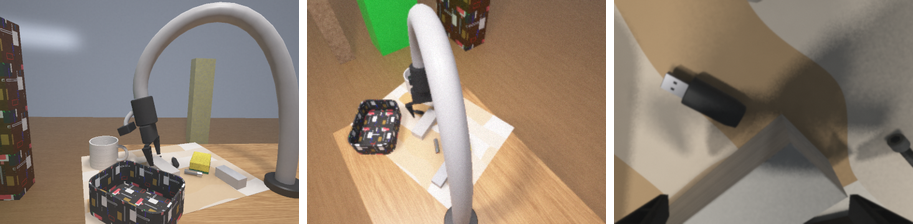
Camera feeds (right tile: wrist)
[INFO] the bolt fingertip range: 84 millimetres
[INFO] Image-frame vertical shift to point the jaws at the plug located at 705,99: up
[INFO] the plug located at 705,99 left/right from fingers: left: 25 millimetres
